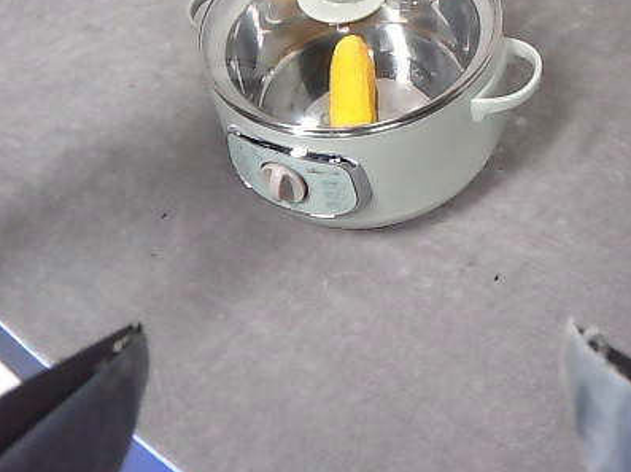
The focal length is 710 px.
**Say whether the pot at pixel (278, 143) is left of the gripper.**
Yes

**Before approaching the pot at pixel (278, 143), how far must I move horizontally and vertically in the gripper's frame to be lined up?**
Left 2.5 in, down 2.8 in

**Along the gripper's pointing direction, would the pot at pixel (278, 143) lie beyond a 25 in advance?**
No

